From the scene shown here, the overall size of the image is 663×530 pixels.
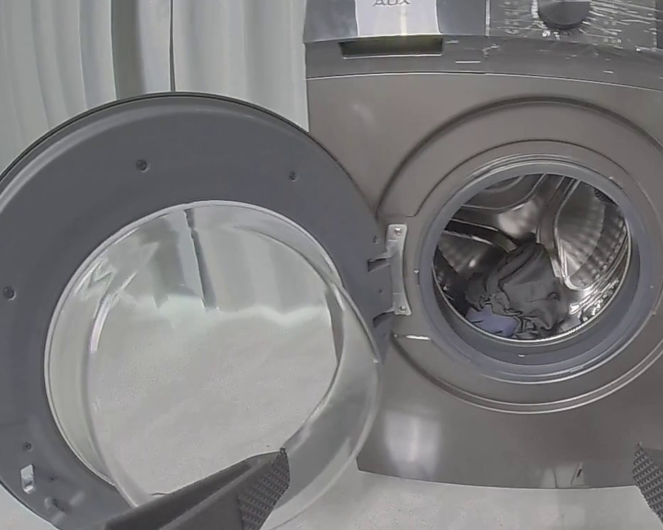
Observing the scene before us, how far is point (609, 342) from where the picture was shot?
40.5cm

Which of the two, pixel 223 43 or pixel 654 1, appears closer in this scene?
pixel 654 1

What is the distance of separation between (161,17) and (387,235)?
111.7 centimetres

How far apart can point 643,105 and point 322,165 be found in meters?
0.358

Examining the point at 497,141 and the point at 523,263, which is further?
the point at 523,263

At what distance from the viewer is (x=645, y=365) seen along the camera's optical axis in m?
0.390

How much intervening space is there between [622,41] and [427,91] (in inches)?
8.84

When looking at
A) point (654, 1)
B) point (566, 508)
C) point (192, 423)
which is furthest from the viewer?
point (192, 423)

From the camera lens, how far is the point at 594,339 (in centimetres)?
43.1

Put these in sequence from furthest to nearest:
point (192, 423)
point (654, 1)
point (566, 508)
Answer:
1. point (192, 423)
2. point (566, 508)
3. point (654, 1)

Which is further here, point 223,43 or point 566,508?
point 223,43

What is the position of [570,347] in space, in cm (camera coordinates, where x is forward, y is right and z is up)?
(46.7, 35.5, -12.9)

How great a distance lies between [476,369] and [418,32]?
1.501 ft

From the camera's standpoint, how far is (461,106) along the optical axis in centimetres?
37.3

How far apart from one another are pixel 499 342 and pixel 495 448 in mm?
196

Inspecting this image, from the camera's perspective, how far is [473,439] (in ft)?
1.817

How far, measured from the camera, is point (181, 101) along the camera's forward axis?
0.275 metres

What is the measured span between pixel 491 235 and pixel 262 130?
0.538m

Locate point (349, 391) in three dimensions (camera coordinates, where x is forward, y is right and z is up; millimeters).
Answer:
(387, 15, -135)

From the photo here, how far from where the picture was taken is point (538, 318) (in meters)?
0.540

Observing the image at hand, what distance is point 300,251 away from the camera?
0.368 meters

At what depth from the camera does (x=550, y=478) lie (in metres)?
0.534

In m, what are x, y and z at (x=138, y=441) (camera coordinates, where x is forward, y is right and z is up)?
(0.845, -0.494, -0.415)
